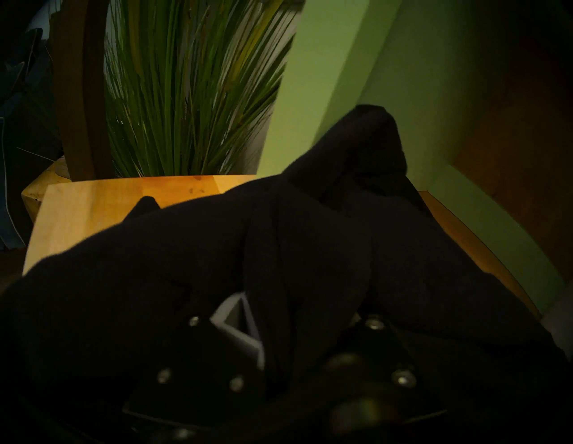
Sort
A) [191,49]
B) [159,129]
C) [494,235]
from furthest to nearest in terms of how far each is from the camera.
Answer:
[159,129] → [191,49] → [494,235]

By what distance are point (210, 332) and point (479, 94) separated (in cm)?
32.3

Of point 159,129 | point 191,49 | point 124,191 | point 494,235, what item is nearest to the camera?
point 124,191

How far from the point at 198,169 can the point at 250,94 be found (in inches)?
9.33

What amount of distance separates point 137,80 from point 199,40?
165mm

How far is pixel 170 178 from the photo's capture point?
0.162 m

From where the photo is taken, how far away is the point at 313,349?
0.068m

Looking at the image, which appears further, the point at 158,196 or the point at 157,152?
the point at 157,152

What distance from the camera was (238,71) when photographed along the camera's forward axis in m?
0.464

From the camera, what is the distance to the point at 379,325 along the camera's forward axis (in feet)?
0.243

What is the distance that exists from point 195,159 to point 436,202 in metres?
0.533

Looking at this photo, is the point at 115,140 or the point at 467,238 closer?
the point at 467,238

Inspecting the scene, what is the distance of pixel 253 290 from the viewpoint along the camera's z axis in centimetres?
8.4

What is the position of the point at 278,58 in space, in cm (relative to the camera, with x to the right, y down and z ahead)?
(-0.9, -36.3, 45.1)

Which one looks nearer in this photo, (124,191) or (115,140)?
(124,191)

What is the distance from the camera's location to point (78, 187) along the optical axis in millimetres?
128

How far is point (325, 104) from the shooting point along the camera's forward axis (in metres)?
0.101

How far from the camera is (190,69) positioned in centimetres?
41.1

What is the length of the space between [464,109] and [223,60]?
1.530 feet

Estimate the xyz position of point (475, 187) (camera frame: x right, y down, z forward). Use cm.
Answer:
(26.2, -4.5, 25.9)

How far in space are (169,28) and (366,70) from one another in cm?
45.0

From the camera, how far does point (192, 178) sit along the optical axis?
0.170 meters

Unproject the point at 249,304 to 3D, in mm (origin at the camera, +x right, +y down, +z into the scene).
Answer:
(-13, 32, 81)
